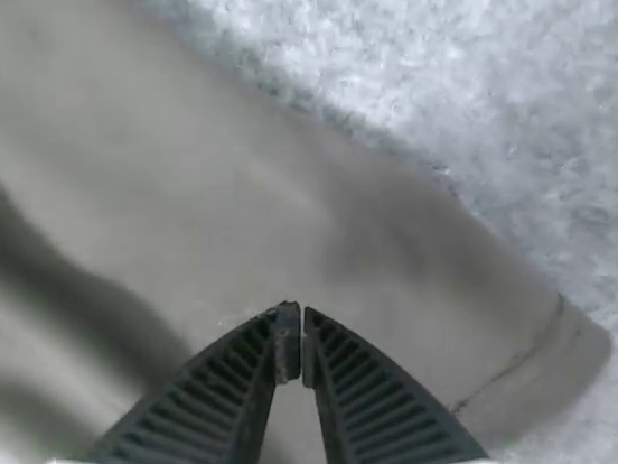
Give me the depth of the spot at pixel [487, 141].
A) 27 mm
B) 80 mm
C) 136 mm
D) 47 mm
C) 136 mm
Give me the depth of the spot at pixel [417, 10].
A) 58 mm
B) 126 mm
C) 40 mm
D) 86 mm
B) 126 mm
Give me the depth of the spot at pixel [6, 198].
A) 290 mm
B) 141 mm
B) 141 mm
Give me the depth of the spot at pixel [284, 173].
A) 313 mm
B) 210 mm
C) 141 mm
C) 141 mm
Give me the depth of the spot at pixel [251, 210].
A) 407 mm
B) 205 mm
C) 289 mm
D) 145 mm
D) 145 mm
